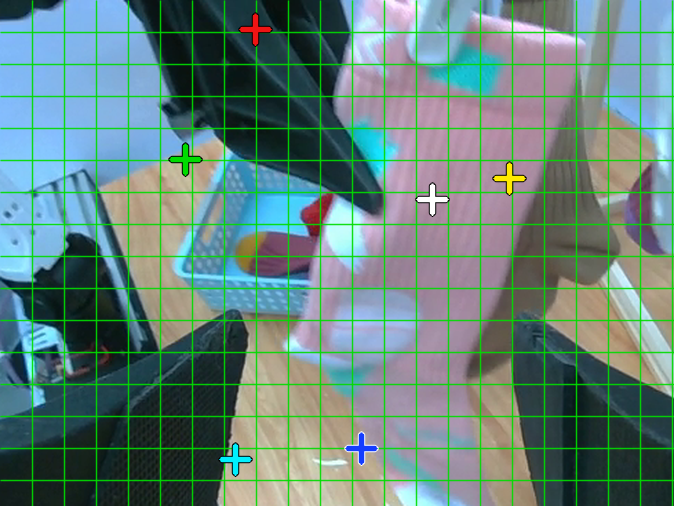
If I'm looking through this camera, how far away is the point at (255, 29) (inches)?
8.2 inches.
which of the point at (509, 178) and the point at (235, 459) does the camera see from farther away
The point at (235, 459).
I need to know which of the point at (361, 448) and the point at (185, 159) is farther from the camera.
The point at (185, 159).
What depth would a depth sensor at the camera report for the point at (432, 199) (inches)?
8.6 inches.
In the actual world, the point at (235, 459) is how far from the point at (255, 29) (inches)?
19.7 inches.
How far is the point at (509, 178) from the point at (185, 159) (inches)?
30.7 inches.
